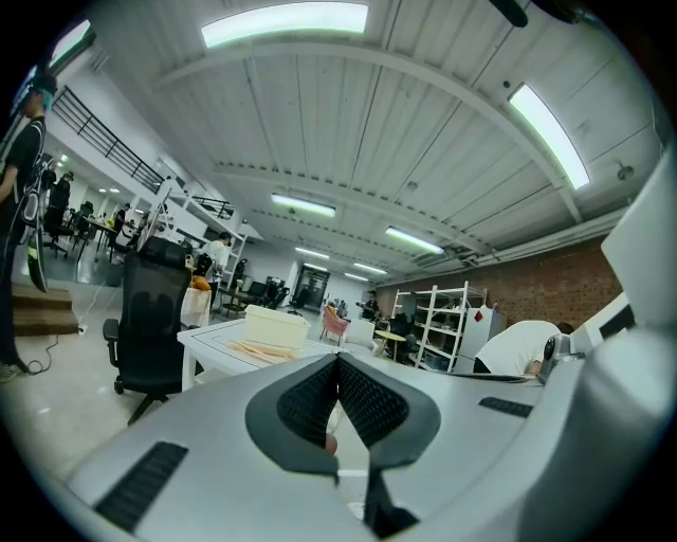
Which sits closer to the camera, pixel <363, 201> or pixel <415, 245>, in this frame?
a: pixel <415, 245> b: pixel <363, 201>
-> b
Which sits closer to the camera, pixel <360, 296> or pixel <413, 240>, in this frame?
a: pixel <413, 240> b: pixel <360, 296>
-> a
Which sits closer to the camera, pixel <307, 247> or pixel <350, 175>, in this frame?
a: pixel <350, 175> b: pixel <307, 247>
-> a
